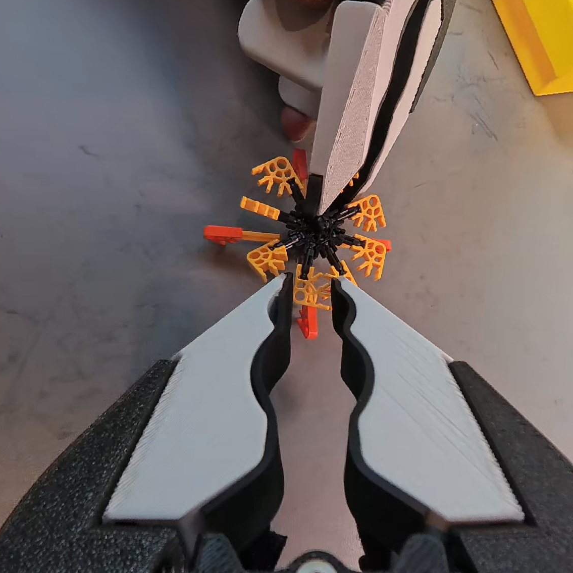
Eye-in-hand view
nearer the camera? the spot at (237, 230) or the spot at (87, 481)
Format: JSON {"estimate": "spot at (87, 481)"}
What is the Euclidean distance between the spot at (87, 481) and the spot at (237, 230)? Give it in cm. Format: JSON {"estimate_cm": 10.8}
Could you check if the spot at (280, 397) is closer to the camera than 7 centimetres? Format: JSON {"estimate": false}
